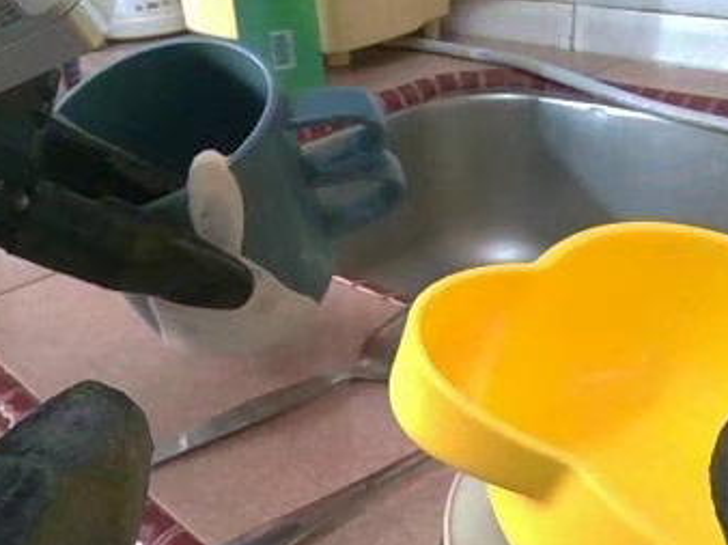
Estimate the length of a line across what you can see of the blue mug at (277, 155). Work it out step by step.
Real size ≈ 9.6 cm
Edge pixels: (141, 52), (368, 223)
Size in the image = √((368 - 141)² + (223 - 52)²) = 284 px
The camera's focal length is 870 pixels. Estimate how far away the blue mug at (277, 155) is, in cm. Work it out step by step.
Depth = focal length × real size / size in the image = 870 × 9.6 / 284 = 29.4 cm
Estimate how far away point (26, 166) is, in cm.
21.9
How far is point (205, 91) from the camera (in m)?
0.30
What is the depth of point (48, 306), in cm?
40.7
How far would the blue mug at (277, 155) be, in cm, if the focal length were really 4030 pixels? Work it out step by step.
Depth = focal length × real size / size in the image = 4030 × 9.6 / 284 = 136.2 cm
